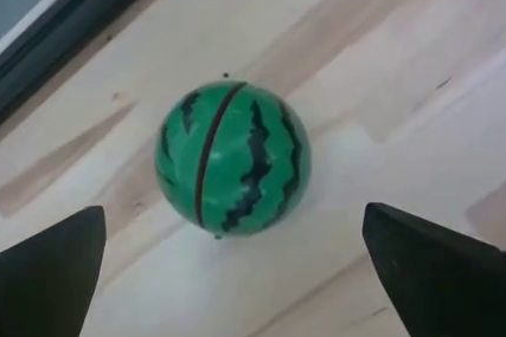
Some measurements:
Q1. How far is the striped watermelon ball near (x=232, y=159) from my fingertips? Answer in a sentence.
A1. It's 0.028 metres.

